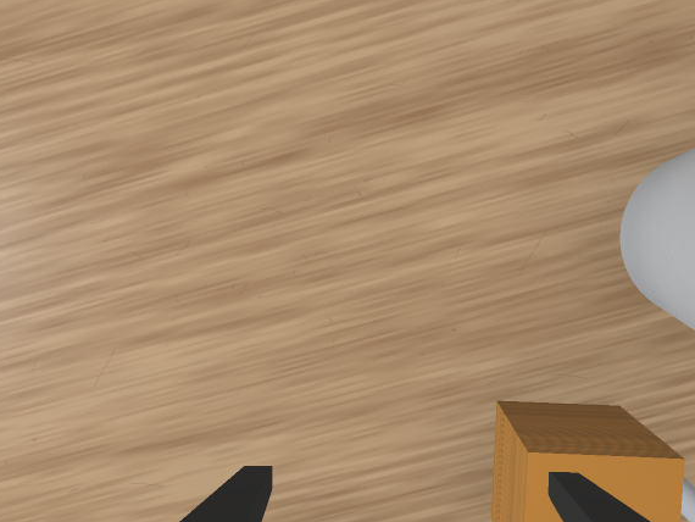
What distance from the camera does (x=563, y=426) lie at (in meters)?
0.189

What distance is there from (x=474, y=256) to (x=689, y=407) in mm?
98

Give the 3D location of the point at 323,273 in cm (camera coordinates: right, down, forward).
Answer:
(-0.9, 0.5, 21.3)

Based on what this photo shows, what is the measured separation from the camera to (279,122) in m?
0.209

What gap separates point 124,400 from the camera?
222mm

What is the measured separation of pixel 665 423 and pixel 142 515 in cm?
20.3

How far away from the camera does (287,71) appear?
0.207 meters

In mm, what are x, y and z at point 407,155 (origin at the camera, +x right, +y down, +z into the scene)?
(22, -39, 207)

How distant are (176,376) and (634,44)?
20.9cm

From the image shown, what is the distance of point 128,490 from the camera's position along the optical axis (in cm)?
22.5

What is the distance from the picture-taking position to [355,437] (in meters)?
0.218

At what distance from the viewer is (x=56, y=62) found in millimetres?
212

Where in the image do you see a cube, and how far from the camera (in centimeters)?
(587,451), 16.9 centimeters

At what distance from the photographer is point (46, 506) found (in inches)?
8.95
